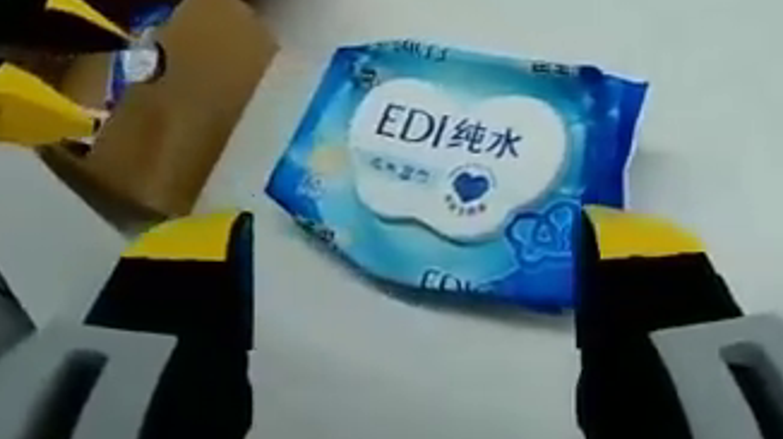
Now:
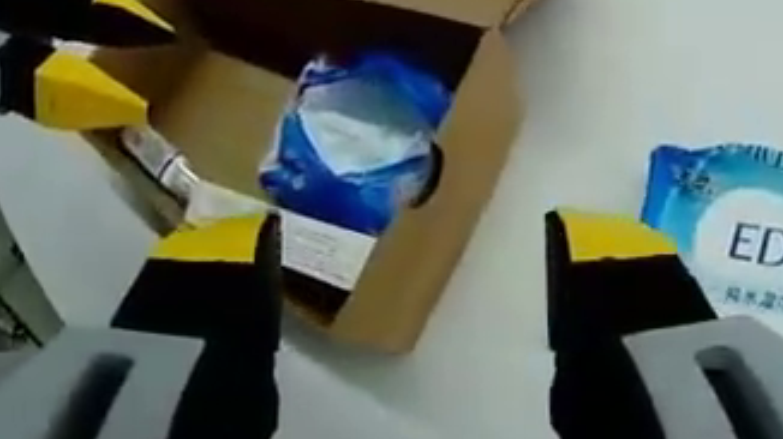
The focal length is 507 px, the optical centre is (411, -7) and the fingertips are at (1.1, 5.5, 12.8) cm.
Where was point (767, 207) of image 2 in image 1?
[415, 92]
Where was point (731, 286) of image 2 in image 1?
[376, 157]
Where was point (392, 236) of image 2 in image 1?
[125, 108]
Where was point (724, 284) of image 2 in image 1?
[372, 155]
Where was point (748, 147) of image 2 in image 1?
[403, 42]
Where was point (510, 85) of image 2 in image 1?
[258, 20]
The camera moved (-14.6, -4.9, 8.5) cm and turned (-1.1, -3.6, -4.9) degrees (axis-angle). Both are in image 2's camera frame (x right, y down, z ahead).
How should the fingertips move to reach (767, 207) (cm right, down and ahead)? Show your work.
Match in image 1: (415, 92)
Lens distortion: too large to triangulate
Depth: about 17.1 cm
Right of the camera: about 16.0 cm
Down from the camera: about 9.7 cm
Offset = (right, down, depth) - fingertips = (16.0, 9.7, 17.1) - (1.1, 5.5, 12.8) = (14.9, 4.2, 4.3) cm
Is that point where the fingertips would close? no
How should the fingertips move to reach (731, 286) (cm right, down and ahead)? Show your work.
Match in image 1: (376, 157)
Lens distortion: too large to triangulate
Depth: about 15.7 cm
Right of the camera: about 13.7 cm
Down from the camera: about 12.6 cm
Offset = (right, down, depth) - fingertips = (13.7, 12.6, 15.7) - (1.1, 5.5, 12.8) = (12.6, 7.1, 2.9) cm
Is that point where the fingertips would close? no
